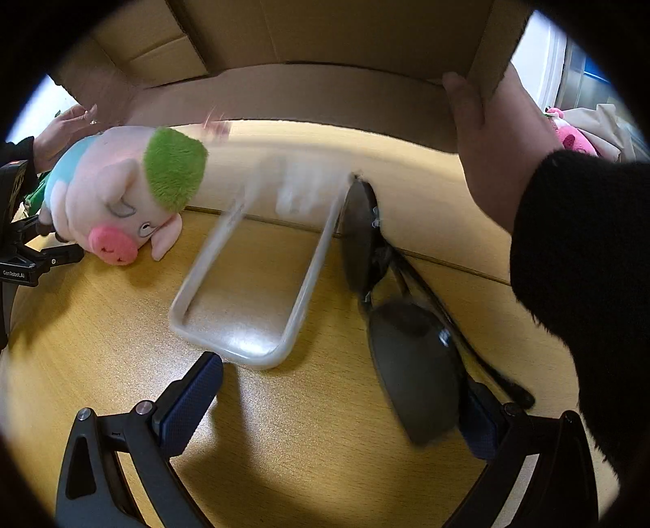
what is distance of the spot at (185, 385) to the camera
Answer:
roughly 7.7 centimeters
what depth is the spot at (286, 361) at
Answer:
roughly 11.5 centimeters
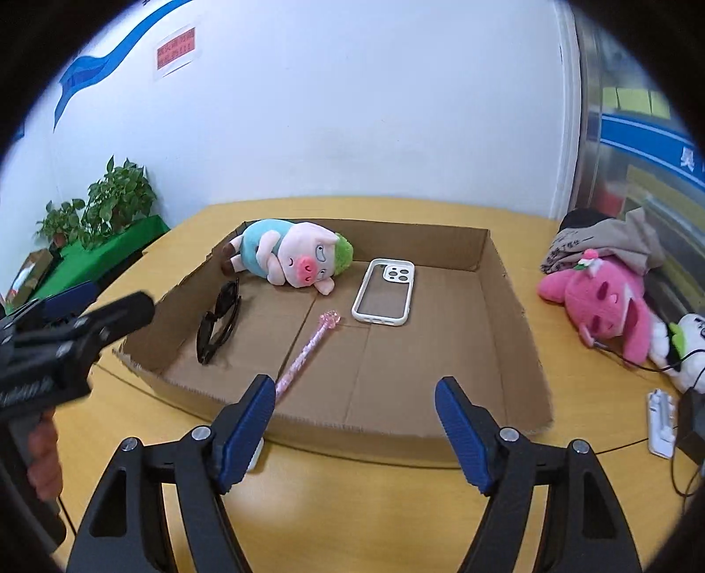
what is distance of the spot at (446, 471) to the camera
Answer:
roughly 20.5 centimeters
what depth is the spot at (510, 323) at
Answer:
roughly 27.9 centimeters
